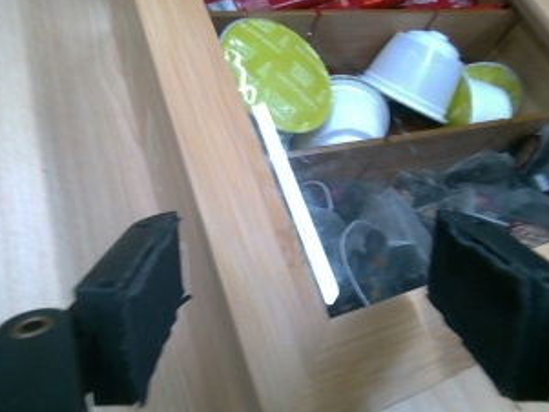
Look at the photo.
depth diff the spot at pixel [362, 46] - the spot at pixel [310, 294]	9.0 centimetres
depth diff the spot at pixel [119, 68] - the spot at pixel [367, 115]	4.7 centimetres
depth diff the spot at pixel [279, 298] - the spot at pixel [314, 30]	-7.3 centimetres
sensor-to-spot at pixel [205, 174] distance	12.3 centimetres
